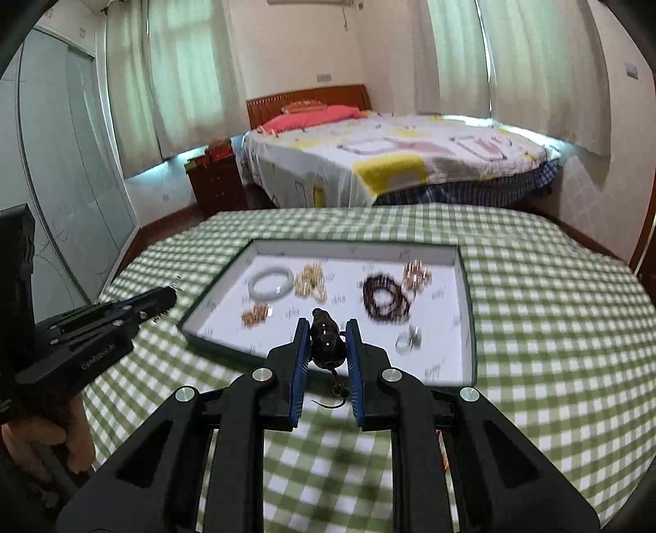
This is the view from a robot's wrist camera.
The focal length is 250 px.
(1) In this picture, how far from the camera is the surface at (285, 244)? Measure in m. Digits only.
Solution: 0.411
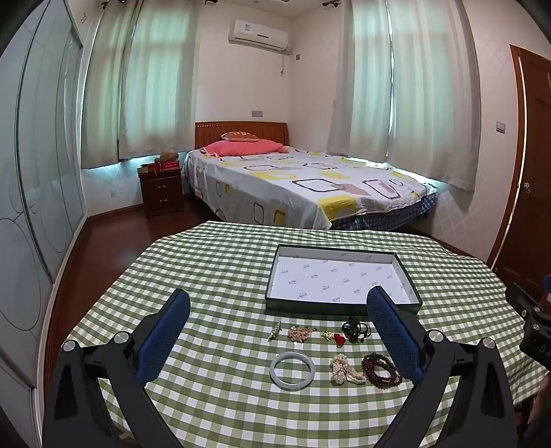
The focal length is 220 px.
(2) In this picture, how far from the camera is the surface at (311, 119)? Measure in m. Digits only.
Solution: 2.652
